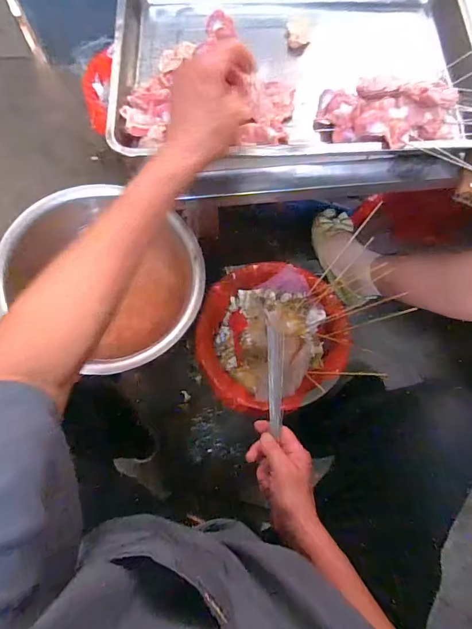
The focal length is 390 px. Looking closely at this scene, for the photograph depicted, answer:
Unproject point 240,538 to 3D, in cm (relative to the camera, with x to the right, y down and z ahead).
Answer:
(0.5, 23.9, 41.3)

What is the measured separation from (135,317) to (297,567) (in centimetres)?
43.8

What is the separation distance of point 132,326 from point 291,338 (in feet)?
0.910

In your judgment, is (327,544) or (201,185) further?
(201,185)

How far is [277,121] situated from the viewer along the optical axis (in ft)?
1.643

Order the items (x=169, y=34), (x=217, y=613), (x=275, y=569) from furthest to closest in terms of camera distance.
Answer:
(x=169, y=34), (x=275, y=569), (x=217, y=613)

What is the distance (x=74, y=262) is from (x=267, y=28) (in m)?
0.476

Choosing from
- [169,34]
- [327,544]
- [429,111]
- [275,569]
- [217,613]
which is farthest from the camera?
[169,34]

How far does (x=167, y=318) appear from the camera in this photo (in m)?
0.696

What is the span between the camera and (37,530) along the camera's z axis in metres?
0.221

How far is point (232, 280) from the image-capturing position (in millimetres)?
705

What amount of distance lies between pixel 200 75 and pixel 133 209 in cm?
13.2

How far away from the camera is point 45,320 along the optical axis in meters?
0.305

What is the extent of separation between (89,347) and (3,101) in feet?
3.634

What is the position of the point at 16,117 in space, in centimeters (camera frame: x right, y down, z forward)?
(-61.4, -55.1, 108.9)

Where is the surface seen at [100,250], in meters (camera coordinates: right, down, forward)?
(-0.113, -0.053, 0.324)

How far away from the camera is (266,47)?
0.562 meters

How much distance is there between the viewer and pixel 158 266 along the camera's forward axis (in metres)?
0.680

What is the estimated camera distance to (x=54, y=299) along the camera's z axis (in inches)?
12.17

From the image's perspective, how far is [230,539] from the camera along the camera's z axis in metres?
0.408

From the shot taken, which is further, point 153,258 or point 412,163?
point 153,258

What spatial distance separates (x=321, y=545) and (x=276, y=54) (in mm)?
640

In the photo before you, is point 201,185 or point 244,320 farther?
point 244,320
